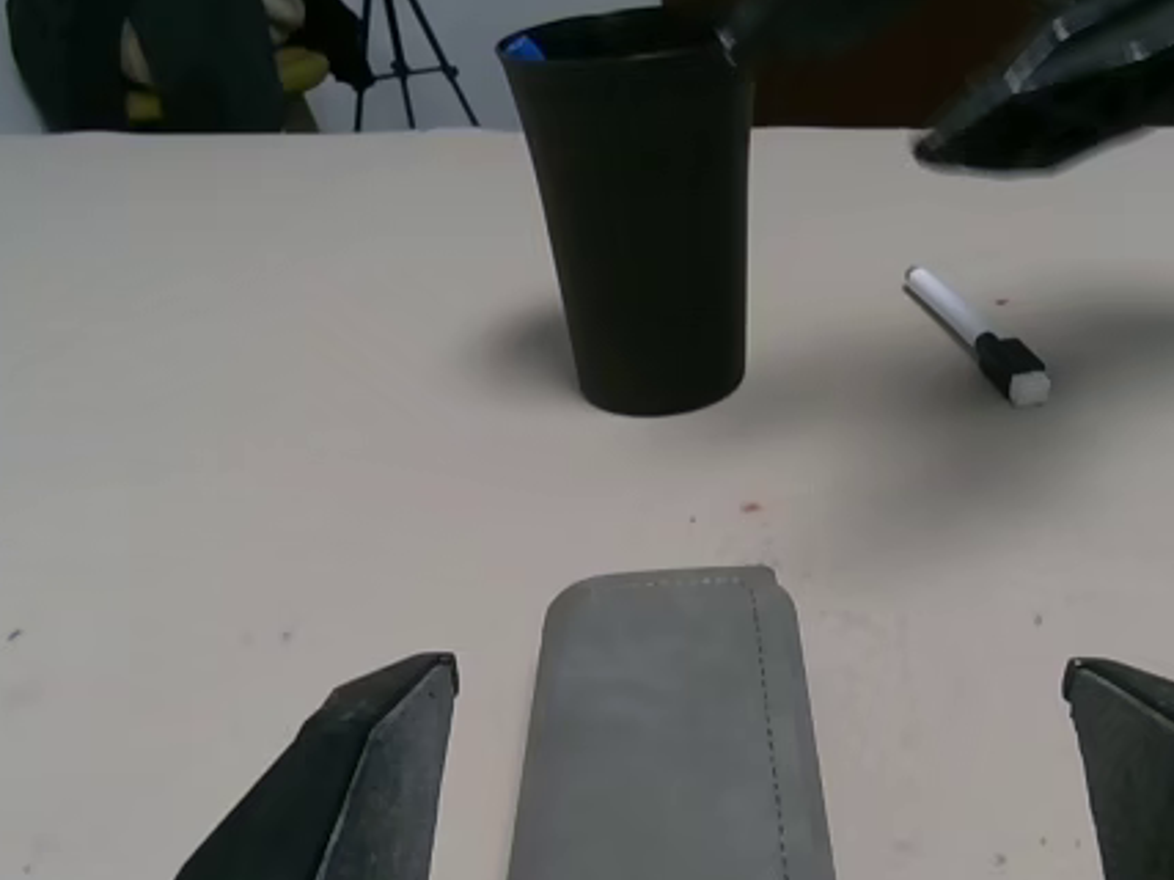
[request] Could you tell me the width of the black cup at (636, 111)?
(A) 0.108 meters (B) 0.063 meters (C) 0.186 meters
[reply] B
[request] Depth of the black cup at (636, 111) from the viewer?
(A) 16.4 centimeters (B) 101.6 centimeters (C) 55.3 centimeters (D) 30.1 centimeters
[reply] D
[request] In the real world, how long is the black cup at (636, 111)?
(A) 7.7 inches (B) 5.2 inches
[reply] B
